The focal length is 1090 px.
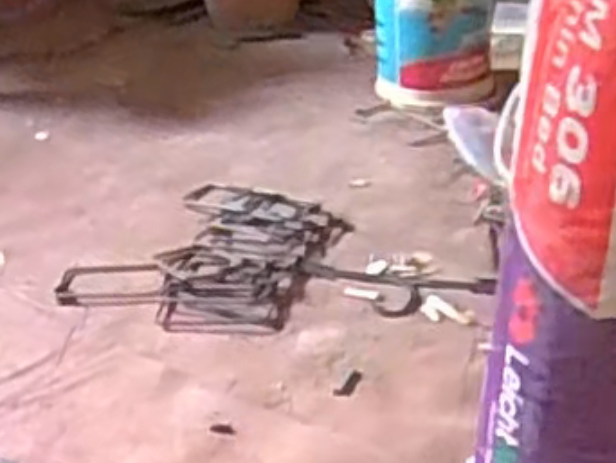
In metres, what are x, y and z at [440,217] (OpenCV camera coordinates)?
(0.166, -0.018, 1.359)

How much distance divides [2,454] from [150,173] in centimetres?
57.8

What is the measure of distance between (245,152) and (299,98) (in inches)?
12.67

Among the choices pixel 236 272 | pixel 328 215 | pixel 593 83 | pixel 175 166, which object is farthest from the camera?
pixel 175 166

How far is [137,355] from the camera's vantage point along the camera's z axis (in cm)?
111.4

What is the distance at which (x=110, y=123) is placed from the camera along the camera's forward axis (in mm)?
1649

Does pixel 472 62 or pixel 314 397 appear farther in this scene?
pixel 472 62

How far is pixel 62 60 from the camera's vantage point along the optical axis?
2.136 metres

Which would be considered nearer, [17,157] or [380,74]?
[17,157]

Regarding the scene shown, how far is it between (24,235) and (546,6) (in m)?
0.837

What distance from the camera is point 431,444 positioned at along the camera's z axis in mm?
957

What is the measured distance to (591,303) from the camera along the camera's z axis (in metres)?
0.715

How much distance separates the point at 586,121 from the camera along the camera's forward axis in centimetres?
66.3

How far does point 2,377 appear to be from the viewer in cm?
107.9

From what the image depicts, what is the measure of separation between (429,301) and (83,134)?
655 mm

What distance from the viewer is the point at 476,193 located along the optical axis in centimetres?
141.4

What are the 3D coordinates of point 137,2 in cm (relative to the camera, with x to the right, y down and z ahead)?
(-33.8, -45.6, 219.3)

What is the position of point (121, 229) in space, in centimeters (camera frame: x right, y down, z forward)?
(-22.3, -0.3, 133.8)

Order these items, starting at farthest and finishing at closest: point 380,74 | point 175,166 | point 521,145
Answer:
1. point 380,74
2. point 175,166
3. point 521,145

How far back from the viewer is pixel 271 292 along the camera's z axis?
3.913 ft

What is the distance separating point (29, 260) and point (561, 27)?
0.813 metres

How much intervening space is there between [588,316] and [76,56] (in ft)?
5.212

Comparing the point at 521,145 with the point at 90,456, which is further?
the point at 90,456
